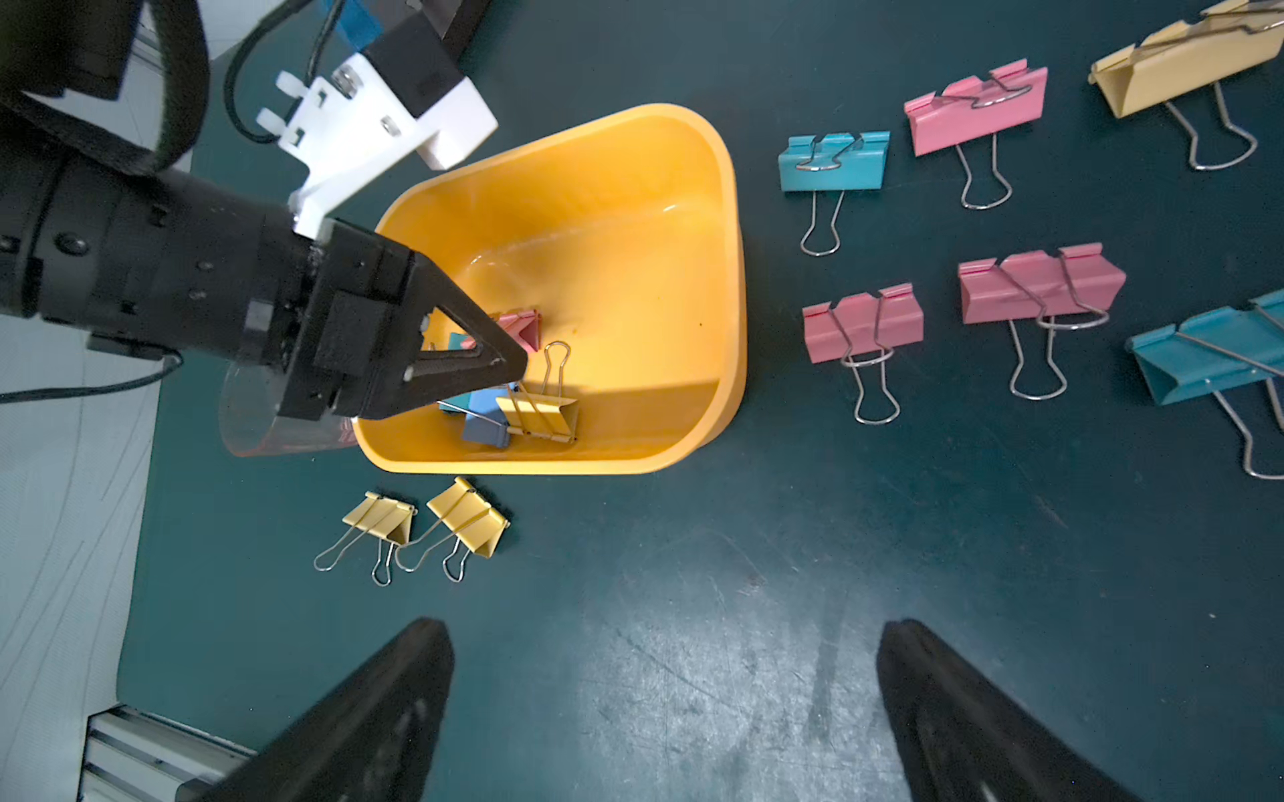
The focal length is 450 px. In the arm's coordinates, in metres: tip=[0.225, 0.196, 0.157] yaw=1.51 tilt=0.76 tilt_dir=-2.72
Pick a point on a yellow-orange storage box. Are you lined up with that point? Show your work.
Yellow-orange storage box: at (730, 278)
Where the gripper would land, going straight down: (776, 556)
Error right in the image ≈ -0.003 m
Error up in the image ≈ 0.111 m
Image right, in the arm's axes = (cos(yaw), sin(yaw)) = (cos(1.51), sin(1.51)) = (0.061, 0.998)
Image up, in the arm's axes = (-sin(yaw), cos(yaw)) = (-0.998, 0.061)
Move = error right × image right + error up × image up = -0.003 × (0.061, 0.998) + 0.111 × (-0.998, 0.061) = (-0.111, 0.004) m
Target = tip + move = (0.225, 0.196) + (-0.111, 0.004) = (0.114, 0.200) m
Distance to move = √((-0.111)² + 0.004²) = 0.111 m
Lined up (within 0.02 m)? 0.111 ≥ 0.02, so no
